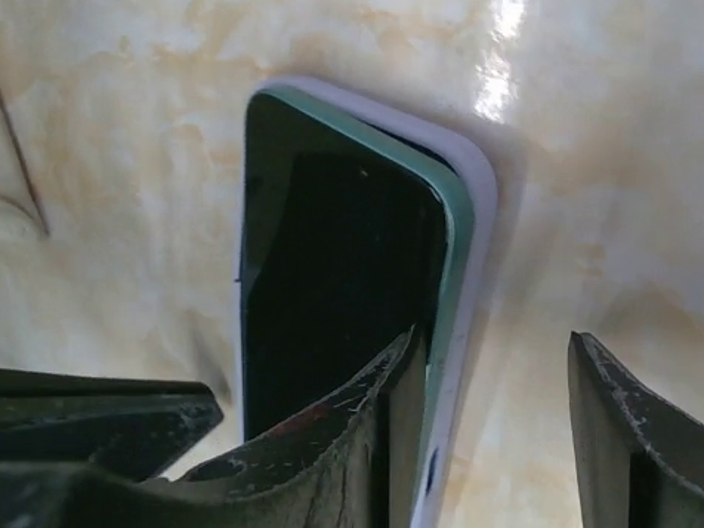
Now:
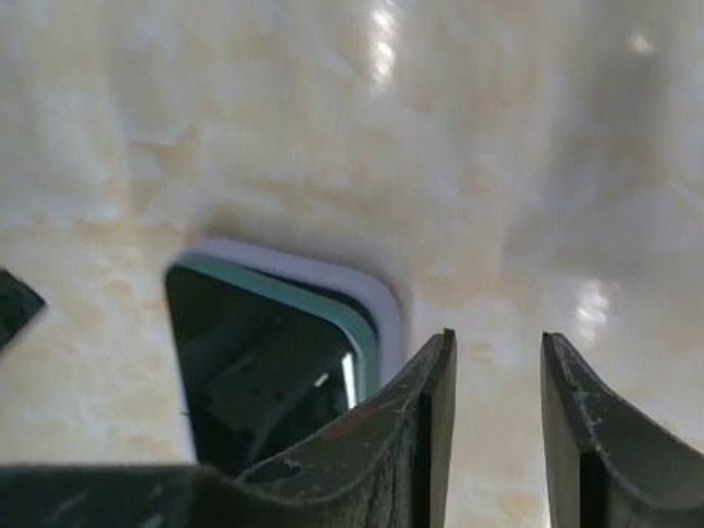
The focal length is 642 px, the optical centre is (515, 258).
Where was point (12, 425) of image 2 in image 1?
[75, 277]
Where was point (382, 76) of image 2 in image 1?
out of view
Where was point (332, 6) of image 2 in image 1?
out of view
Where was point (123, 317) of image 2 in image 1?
[190, 168]
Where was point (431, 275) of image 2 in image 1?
[544, 149]
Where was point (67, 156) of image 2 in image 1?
out of view
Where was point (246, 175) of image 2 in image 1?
[343, 1]
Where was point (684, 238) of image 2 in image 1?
out of view
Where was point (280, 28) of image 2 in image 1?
out of view
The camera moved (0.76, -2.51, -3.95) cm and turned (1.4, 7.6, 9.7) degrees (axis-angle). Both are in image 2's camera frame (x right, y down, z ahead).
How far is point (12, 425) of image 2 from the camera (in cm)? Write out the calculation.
Same point in image 1: (75, 277)
Lens distortion: too large to triangulate
Depth ~ 27.8 cm
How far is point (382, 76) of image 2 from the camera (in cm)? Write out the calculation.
Same point in image 1: out of view, so can't triangulate
Depth ~ 16.6 cm
